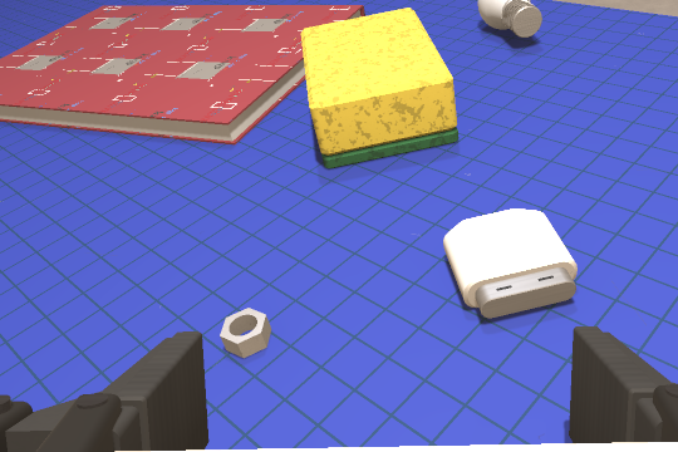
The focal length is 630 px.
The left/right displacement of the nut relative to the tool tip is 5 cm left.
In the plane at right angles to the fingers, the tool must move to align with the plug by 4 cm right and 1 cm up.
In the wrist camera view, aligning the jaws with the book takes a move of 13 cm left and 8 cm up.
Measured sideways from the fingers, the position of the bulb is 6 cm right.
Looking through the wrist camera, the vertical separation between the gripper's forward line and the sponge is 7 cm up.
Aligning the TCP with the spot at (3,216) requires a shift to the left.
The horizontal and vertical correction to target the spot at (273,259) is 4 cm left and 1 cm up.
